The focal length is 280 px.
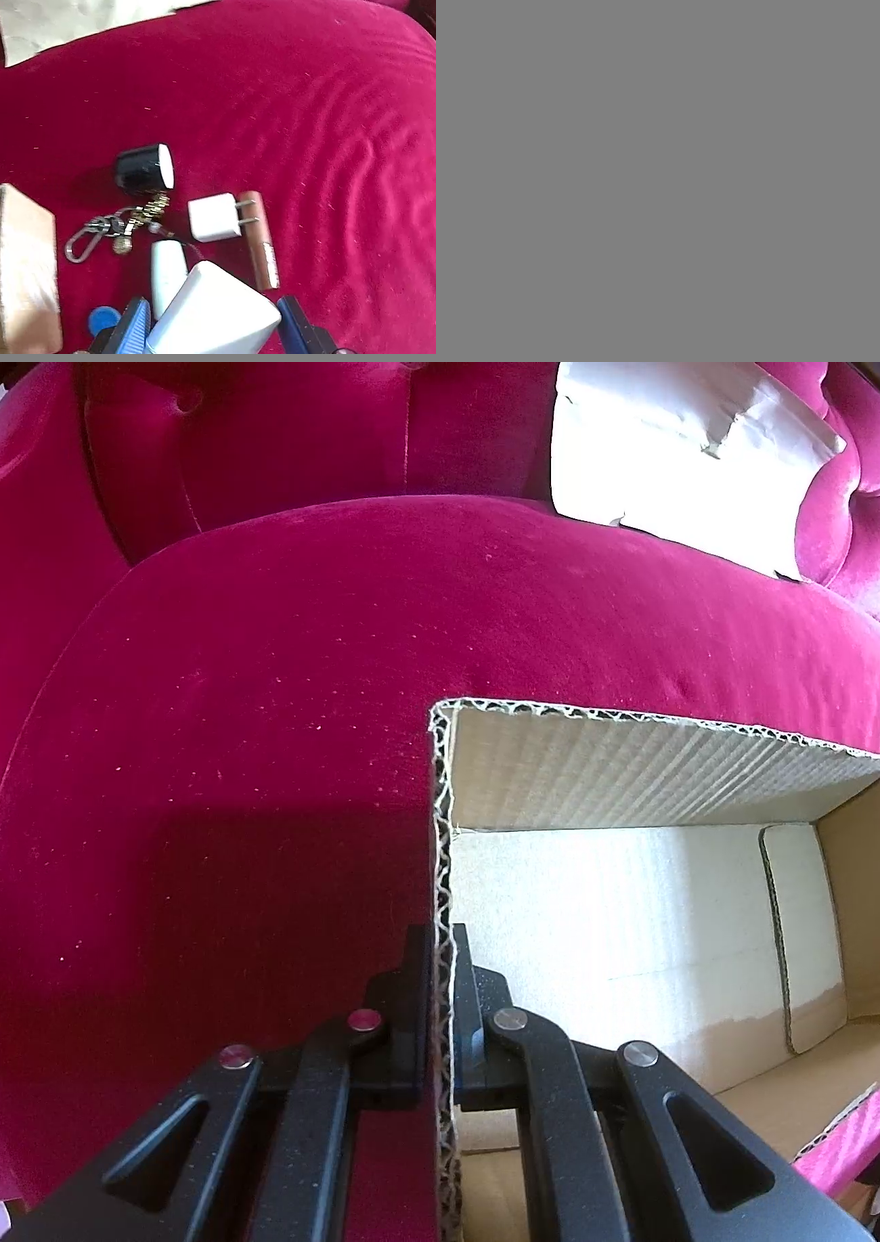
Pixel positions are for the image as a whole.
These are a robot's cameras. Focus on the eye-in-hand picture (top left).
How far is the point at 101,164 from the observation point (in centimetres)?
21.3

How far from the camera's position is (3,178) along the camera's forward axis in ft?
0.690

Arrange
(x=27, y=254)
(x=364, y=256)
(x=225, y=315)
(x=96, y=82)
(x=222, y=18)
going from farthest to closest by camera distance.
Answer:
(x=222, y=18) > (x=96, y=82) > (x=364, y=256) > (x=27, y=254) > (x=225, y=315)

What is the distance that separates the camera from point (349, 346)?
157 millimetres

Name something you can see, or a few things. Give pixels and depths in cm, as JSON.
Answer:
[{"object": "red cushion", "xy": [356, 140], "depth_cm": 22.4}]

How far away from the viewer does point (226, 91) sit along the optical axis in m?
0.238

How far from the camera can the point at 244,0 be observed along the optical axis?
0.971ft

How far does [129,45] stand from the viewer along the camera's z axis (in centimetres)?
26.5

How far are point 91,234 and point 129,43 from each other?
20.0 cm

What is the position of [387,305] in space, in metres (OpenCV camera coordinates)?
(0.131, 0.093, 0.171)

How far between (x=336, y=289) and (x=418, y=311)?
0.280ft

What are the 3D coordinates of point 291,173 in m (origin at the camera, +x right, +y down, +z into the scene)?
(0.055, -0.004, 0.210)

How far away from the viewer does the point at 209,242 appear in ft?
0.613

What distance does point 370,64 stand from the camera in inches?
10.46

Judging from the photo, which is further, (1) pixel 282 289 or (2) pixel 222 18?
(2) pixel 222 18

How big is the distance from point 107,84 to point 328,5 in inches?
11.30

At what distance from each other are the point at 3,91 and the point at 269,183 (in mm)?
320
